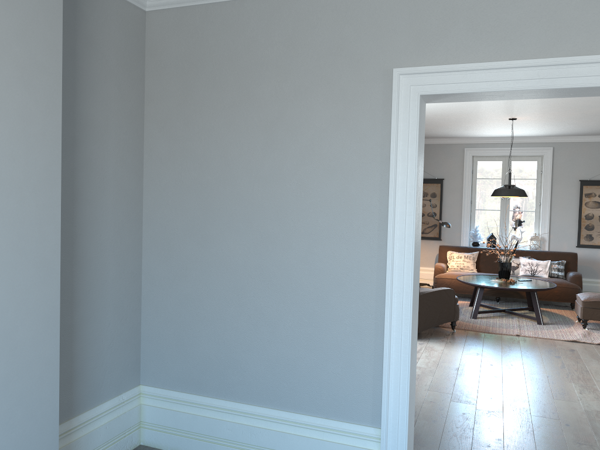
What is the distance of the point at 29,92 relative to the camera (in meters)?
2.07

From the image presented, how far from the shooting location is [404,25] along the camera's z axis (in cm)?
261

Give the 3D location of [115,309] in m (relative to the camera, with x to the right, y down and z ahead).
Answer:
(-1.07, 0.51, 3.01)

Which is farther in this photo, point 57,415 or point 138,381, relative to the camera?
point 138,381

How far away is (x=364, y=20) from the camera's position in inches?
105

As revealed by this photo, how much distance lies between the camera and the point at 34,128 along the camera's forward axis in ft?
6.91

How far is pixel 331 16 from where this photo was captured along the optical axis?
2.74 meters

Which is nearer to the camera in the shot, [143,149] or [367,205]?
[367,205]

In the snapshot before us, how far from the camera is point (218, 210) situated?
9.89 feet

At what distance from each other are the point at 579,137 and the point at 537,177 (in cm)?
90

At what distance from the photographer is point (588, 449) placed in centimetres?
330

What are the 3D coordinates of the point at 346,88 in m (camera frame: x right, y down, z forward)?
(0.24, -0.70, 2.72)

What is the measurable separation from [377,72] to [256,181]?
875mm

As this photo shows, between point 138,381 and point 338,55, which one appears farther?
point 138,381

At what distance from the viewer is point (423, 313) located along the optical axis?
5.91m

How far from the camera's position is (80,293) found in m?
2.75

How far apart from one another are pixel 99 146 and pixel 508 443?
10.2ft

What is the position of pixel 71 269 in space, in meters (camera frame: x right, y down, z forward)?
(-1.18, 0.25, 2.69)

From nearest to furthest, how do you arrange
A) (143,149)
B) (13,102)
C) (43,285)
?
(13,102), (43,285), (143,149)

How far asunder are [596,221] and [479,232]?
1858 millimetres

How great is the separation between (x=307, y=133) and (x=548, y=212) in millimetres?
7409

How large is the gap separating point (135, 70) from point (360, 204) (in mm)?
1571

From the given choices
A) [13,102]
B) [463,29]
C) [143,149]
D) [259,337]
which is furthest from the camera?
[143,149]
